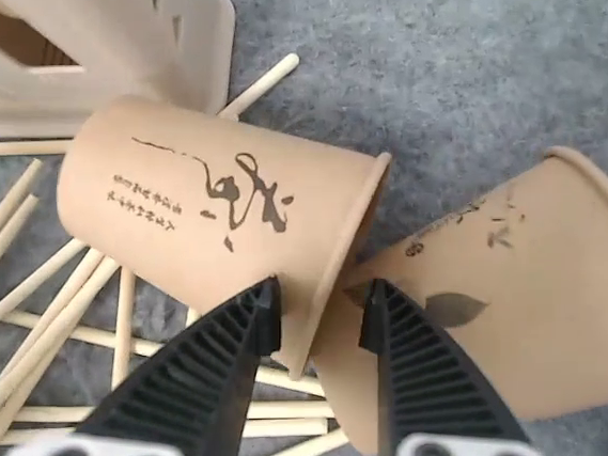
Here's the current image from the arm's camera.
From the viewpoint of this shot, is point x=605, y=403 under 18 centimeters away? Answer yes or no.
Yes
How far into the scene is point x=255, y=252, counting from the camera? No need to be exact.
14 centimeters
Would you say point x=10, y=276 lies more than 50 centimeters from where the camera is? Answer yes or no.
No
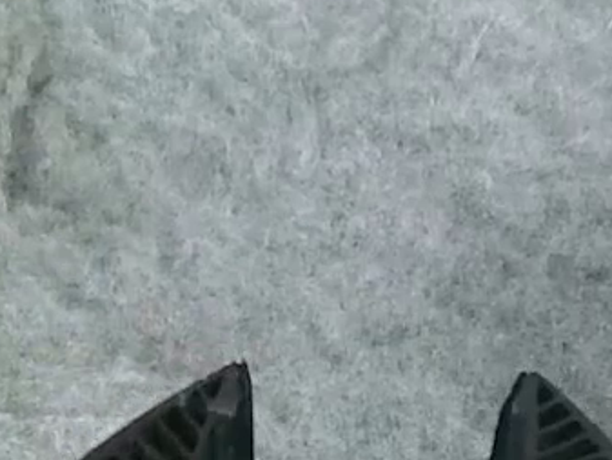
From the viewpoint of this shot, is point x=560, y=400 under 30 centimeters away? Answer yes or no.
Yes
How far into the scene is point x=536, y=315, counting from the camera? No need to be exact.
20 centimeters
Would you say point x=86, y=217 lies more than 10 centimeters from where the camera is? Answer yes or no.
Yes
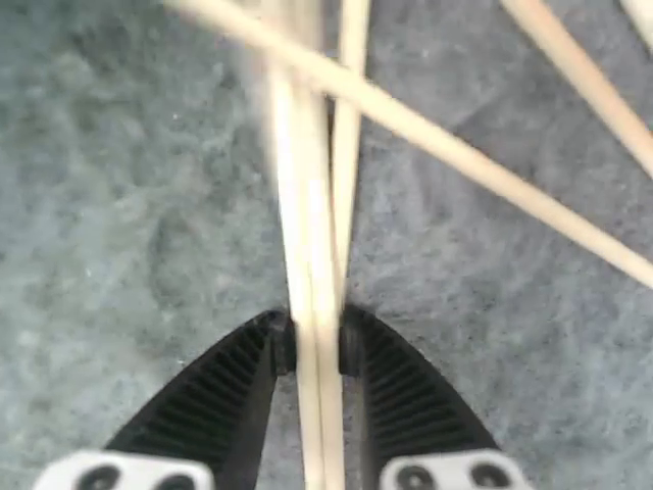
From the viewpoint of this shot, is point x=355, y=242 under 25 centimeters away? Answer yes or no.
Yes
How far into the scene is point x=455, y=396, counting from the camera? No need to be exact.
9 centimeters
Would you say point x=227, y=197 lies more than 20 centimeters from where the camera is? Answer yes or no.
No
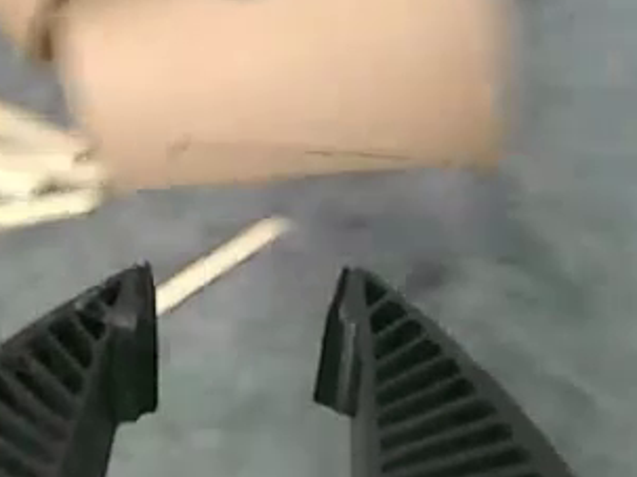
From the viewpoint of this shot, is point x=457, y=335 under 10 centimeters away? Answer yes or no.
No
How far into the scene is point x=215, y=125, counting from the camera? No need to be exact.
20 centimeters
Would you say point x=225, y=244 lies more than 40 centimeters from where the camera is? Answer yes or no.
No
